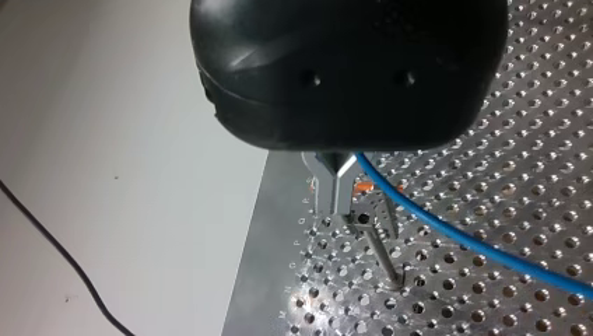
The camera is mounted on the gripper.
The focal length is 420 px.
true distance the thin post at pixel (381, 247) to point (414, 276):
0.083 metres
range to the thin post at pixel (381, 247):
0.255 metres
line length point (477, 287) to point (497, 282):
0.014 metres
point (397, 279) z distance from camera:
0.320 metres
